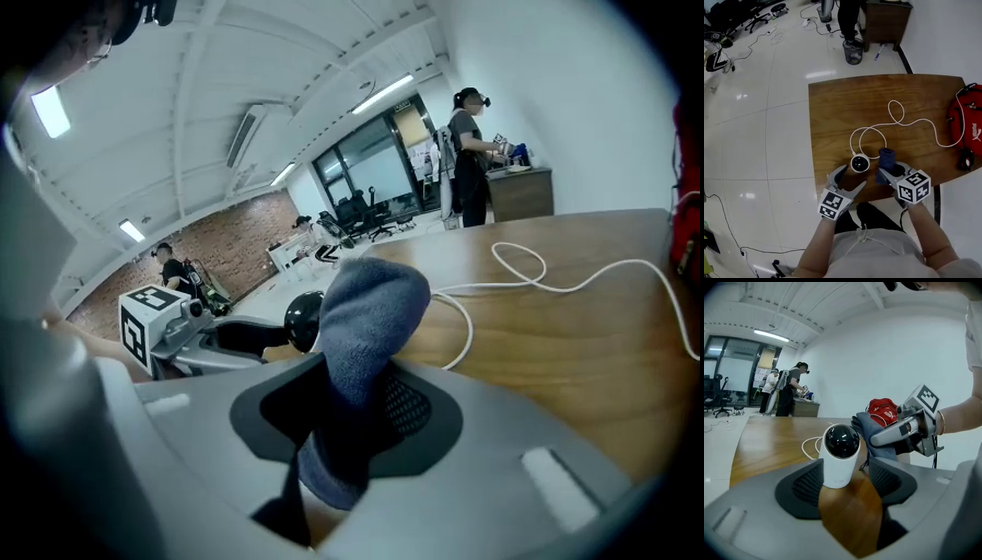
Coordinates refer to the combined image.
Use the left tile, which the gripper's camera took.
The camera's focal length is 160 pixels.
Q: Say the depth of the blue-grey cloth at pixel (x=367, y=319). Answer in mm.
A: ~90 mm.
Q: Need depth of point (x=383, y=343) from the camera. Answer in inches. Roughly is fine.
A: ~3 in.
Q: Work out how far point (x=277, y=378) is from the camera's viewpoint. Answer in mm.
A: ~67 mm.
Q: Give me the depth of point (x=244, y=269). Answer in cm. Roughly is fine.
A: ~423 cm.
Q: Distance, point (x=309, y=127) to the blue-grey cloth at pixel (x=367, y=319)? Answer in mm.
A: ~4414 mm.
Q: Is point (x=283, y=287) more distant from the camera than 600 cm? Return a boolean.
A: False
